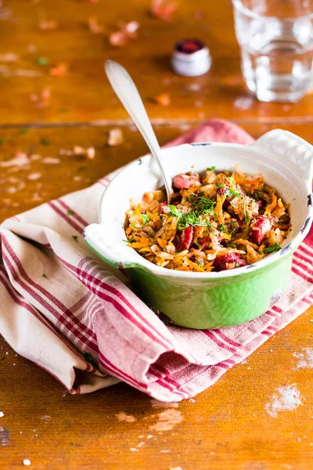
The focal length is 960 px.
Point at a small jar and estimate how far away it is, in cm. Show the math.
Pixel: (191, 58)
Edges: (172, 56), (211, 60)
Size in pixels = √((211 - 172)² + (60 - 56)²) = 39 px
Real size ≈ 4.1 cm
Depth = focal length · real size / size in pixels = 960 · 4.1 / 39 = 100.9 cm
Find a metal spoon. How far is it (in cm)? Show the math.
Pixel: (135, 112)
Edges: (110, 60), (170, 201)
Size in pixels = √((170 - 110)² + (201 - 60)²) = 153 px
Real size ≈ 11.7 cm
Depth = focal length · real size / size in pixels = 960 · 11.7 / 153 = 73.4 cm
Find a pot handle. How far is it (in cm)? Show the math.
Pixel: (109, 247)
Edges: (84, 229), (134, 267)
Size in pixels = √((134 - 84)² + (267 - 229)²) = 63 px
Real size ≈ 4.3 cm
Depth = focal length · real size / size in pixels = 960 · 4.3 / 63 = 65.5 cm
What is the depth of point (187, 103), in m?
0.95
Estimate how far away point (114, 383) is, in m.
0.68
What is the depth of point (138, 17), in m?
1.11
